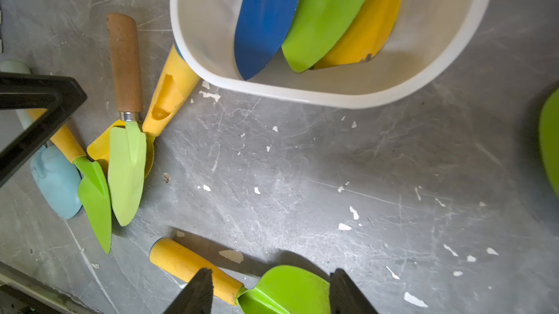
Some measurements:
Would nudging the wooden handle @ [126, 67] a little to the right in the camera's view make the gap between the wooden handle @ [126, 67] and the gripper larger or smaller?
smaller

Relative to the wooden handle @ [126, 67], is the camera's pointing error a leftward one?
no

